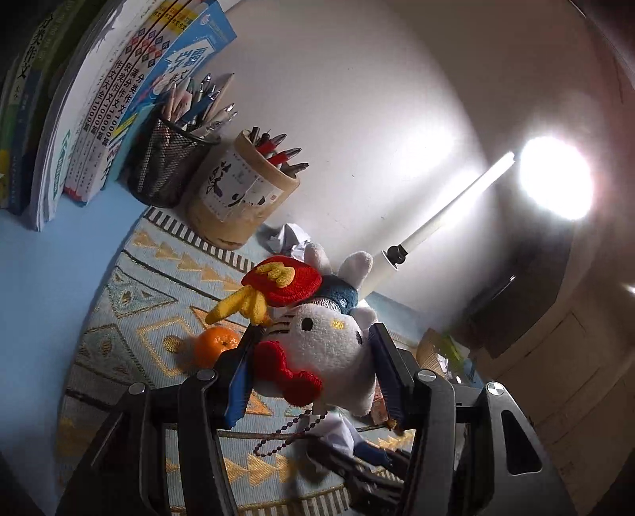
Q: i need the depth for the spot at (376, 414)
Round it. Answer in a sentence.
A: It's 10 inches away.
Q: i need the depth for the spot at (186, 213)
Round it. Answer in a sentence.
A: It's 10 inches away.
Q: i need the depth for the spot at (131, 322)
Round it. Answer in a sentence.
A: It's 5 inches away.
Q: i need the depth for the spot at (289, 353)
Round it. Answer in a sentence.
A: It's 4 inches away.
